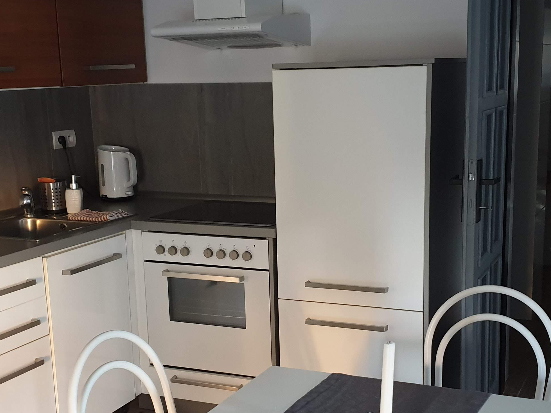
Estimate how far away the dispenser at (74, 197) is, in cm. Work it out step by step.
Opposite edges: (72, 174), (74, 214)
Actual span ≈ 18.0 cm
Span in pixels = √((74 − 72)² + (214 − 174)²) = 40 px
Focal length ≈ 850 px
Depth = focal length × actual span ÷ span in pixels = 850 × 18.0 ÷ 40 = 382.5 cm
